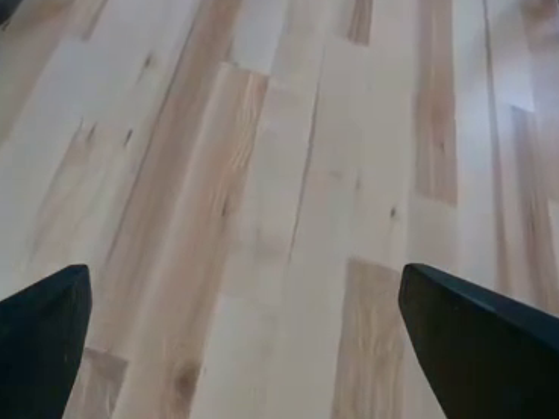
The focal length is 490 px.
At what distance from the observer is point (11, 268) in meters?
0.289

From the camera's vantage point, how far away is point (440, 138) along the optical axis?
46.2cm

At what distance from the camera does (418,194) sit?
0.424m

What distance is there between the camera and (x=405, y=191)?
42.1cm

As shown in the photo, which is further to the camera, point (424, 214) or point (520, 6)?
point (520, 6)

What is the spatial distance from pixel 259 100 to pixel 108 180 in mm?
149

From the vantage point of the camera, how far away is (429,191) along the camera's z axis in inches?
16.89

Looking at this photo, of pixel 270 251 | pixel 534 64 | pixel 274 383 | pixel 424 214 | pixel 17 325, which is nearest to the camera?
pixel 17 325

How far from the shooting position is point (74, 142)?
343 mm

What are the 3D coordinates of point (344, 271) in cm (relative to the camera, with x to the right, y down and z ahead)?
(4.6, 4.5, 36.7)

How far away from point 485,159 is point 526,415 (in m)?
0.422

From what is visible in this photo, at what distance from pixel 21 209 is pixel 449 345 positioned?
295 mm

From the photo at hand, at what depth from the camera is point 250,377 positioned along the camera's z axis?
31.0 centimetres

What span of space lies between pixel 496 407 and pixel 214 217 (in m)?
0.282

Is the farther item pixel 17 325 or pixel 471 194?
pixel 471 194

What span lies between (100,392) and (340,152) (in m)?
0.260

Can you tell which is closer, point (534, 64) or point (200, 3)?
point (200, 3)

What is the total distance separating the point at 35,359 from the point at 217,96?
35.1 cm

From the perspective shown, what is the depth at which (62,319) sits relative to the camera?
0.276 ft

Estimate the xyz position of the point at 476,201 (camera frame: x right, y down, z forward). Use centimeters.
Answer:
(16.4, -0.7, 44.0)

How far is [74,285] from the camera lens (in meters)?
0.090

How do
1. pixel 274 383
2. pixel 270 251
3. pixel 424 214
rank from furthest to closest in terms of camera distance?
pixel 424 214 > pixel 270 251 > pixel 274 383

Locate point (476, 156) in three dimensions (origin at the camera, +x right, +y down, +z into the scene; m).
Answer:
(0.173, -0.048, 0.466)
